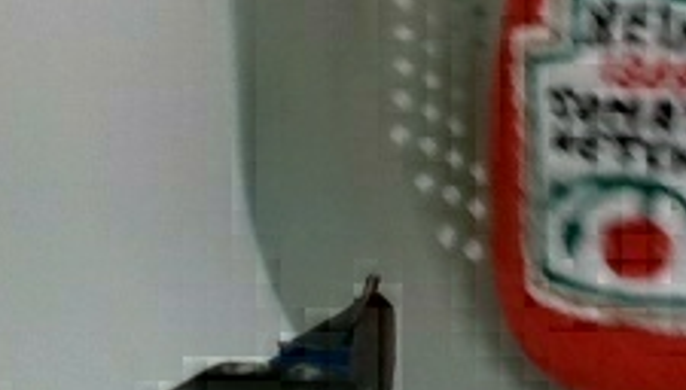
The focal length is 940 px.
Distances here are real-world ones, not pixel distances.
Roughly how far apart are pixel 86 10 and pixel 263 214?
0.063m

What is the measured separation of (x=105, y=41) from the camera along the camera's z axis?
22.6cm

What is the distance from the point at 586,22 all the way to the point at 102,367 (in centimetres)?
14.2

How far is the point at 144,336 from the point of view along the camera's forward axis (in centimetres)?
23.4

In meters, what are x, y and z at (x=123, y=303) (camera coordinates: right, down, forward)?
(-0.053, 0.026, 0.234)

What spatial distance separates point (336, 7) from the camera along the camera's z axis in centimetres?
21.6

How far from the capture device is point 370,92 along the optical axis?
217 mm

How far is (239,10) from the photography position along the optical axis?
0.221 meters

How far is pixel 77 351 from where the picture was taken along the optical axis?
23.7 cm

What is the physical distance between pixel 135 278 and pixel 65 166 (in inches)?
1.24

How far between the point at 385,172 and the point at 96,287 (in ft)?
0.248

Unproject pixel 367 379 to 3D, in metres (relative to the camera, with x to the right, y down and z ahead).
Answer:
(0.003, 0.024, 0.126)

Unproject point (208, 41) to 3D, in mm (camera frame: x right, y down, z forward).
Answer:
(-31, -36, 223)

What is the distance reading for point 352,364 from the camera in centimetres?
12.8

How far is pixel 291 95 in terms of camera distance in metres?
0.222

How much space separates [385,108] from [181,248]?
0.197 ft

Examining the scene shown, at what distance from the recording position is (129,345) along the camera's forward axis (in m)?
0.235

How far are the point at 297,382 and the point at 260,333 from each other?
0.108m
